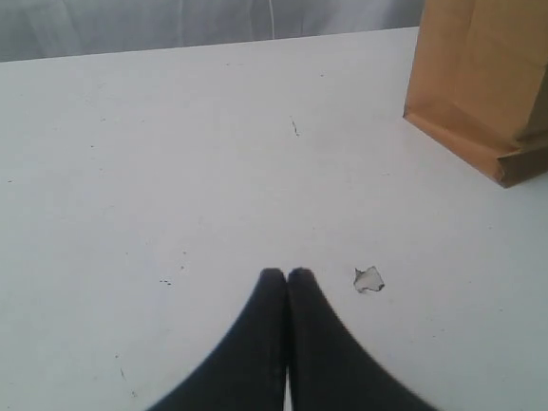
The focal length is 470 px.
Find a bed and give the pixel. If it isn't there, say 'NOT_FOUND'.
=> NOT_FOUND
